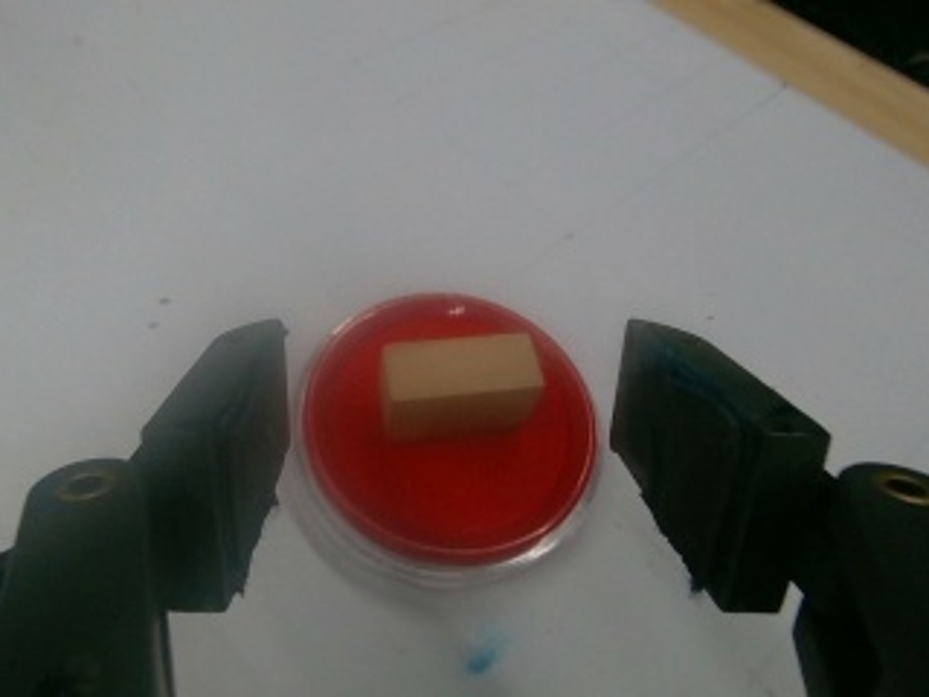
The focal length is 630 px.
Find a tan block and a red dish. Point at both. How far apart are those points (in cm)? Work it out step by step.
Tan block: pixel (460, 381), depth ≈ 14.0 cm
Red dish: pixel (448, 492), depth ≈ 15.1 cm
Difference across the image ≈ 2.7 cm
Depth difference = 15.1 − 14.0 = 1.1 cm
Straight-line distance = √(difference across the image² + depth difference²) = √(2.7² + 1.1²) = 2.9 cm
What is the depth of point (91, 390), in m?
0.172
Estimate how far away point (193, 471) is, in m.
0.074
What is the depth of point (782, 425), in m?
0.074
